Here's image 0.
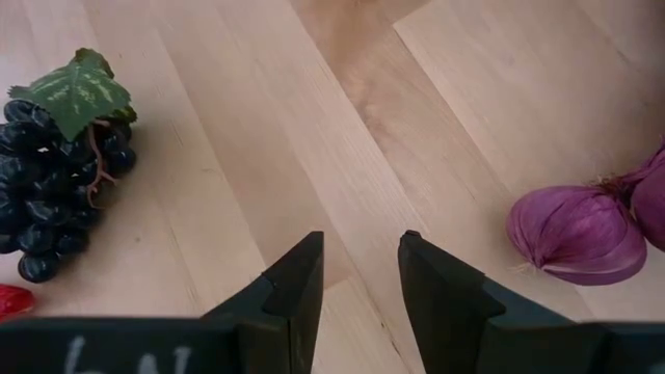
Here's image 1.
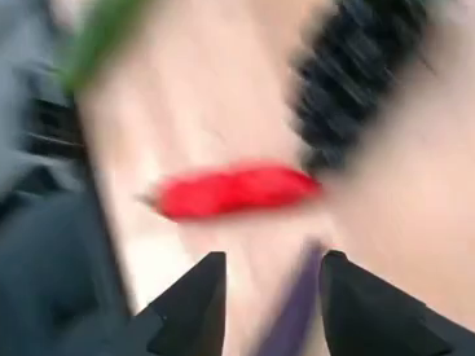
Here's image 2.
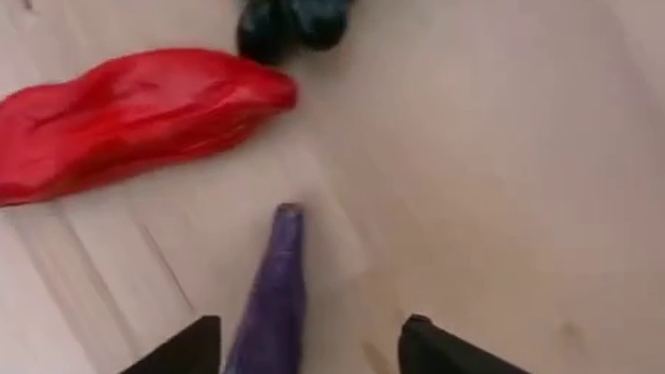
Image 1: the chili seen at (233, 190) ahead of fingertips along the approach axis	17.4 cm
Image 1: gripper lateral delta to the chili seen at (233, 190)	1.5 cm to the left
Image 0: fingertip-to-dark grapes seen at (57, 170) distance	18.6 cm
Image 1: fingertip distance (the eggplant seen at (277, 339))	17.9 cm
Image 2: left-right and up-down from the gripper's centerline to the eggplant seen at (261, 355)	1.4 cm to the left, then 2.9 cm down
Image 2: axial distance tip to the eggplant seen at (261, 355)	3.6 cm
